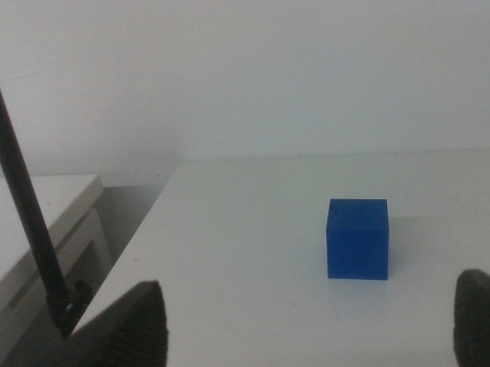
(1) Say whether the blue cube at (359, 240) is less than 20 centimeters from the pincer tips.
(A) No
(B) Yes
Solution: A
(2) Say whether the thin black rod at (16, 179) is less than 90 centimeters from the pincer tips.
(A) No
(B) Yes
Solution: B
